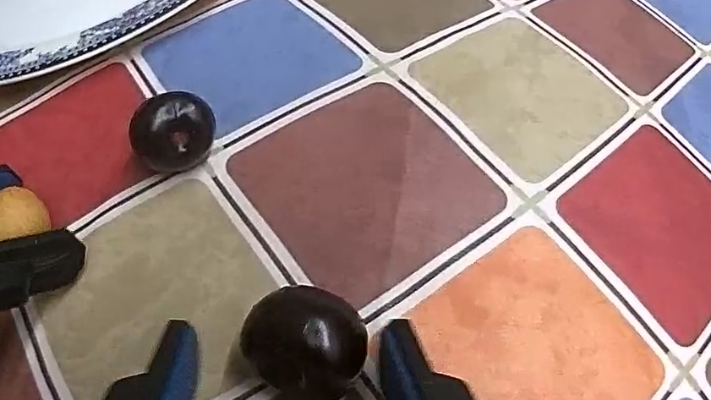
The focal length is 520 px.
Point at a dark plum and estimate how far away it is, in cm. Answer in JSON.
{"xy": [303, 347], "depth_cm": 11.3}
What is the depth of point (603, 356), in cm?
12.3
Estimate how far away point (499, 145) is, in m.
0.165
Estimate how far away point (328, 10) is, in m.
0.211
